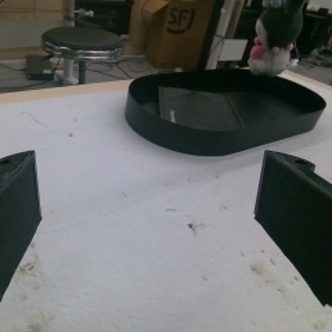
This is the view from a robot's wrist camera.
The tray at (216, 141) from the surface at (3, 50), distance?

2377 millimeters

Is the surface at (111, 17) nearer to the point the photo was taken from than the tray at (216, 141)? Return a boolean.

False

does the surface at (3, 50) sit closer to the lens than the surface at (237, 234) does
Return a boolean.

False

Which is the more faraway one, the surface at (60, 249) or the surface at (105, 88)?

The surface at (105, 88)

In this picture, how far from the camera is the surface at (15, 179)?

82 millimeters

Give the depth of the surface at (189, 14) relative to the camera.

2400 millimeters

Straight-line distance, the surface at (189, 14) to the surface at (237, 234)?

2499 millimeters

